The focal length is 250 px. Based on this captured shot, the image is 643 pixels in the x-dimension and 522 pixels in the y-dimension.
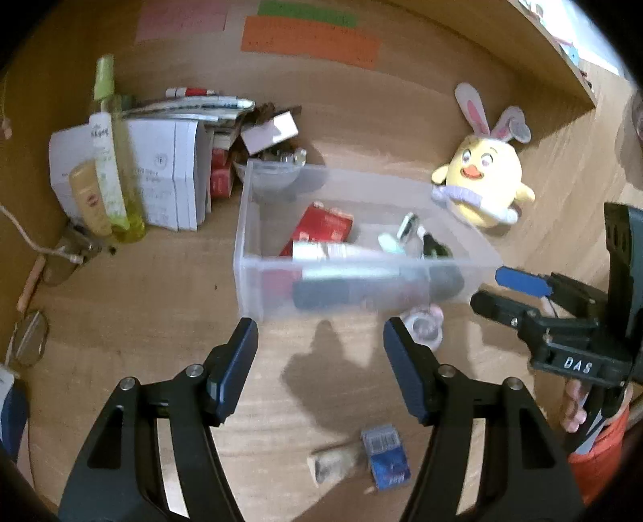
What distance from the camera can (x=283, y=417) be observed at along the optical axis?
0.481 ft

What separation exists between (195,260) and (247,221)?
98 millimetres

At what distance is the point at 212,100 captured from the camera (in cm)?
22.8

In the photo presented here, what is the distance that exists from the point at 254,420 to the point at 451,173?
478 mm

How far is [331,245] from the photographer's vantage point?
24.3 cm

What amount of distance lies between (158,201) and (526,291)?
395 mm

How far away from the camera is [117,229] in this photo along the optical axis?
0.215 meters

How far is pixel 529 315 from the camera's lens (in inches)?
4.37

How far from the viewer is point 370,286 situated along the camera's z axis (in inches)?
7.53

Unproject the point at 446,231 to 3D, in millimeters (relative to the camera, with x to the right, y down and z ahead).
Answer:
(167, -37, 298)

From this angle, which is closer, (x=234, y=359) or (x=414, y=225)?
(x=234, y=359)

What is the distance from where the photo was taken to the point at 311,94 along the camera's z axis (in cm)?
32.3

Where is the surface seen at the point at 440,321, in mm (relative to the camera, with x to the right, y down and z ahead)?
(123, 64, 229)

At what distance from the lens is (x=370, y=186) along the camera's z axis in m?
0.302

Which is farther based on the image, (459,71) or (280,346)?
(459,71)

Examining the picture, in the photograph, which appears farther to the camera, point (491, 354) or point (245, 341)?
point (491, 354)

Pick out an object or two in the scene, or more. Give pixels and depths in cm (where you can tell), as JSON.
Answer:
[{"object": "yellow bunny-eared plush", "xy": [482, 181], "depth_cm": 33.8}, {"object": "small white box", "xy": [169, 173], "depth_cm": 21.2}, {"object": "crumpled wrapper", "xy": [332, 466], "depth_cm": 11.6}, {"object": "red packet", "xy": [326, 225], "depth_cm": 27.3}, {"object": "clear plastic bin", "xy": [249, 241]}, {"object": "yellow-green bottle", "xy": [117, 173], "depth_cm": 17.6}]

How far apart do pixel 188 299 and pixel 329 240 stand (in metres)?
0.156
